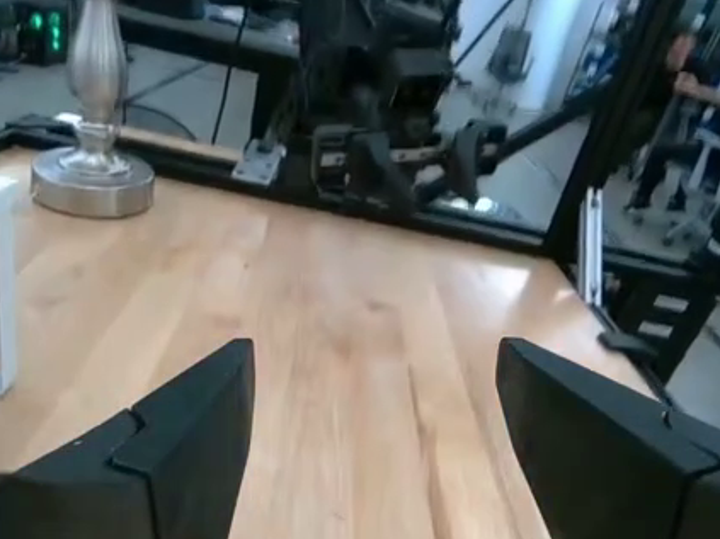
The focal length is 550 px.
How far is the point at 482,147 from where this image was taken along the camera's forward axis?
520 mm

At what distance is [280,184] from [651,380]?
47.0 cm

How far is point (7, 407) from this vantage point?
31.3 cm

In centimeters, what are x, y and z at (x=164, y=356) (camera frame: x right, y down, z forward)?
(-14.1, 6.2, 38.8)

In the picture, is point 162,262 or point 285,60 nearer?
point 162,262

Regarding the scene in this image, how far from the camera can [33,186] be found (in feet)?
1.793

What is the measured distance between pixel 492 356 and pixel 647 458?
1.459ft

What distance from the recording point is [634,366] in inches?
21.84

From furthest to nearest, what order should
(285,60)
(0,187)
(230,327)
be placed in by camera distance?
1. (285,60)
2. (230,327)
3. (0,187)

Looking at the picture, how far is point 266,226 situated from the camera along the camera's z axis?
2.096ft

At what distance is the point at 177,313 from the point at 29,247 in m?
0.162

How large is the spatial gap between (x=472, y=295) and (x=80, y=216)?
1.387 ft

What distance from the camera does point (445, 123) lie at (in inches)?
19.92

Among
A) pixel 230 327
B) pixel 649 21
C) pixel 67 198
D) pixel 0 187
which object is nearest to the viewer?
pixel 0 187

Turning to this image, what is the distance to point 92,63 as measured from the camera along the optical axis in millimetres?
520

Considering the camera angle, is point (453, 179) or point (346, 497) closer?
point (346, 497)

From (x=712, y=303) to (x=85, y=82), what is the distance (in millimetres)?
866

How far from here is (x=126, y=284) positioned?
46.2cm

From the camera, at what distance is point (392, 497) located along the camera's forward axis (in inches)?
12.96

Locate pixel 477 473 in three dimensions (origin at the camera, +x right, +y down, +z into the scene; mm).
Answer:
(76, 132, 364)

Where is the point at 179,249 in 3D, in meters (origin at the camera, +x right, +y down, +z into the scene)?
(-0.181, -0.021, 0.541)

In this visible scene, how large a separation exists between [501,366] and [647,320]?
81.8 cm
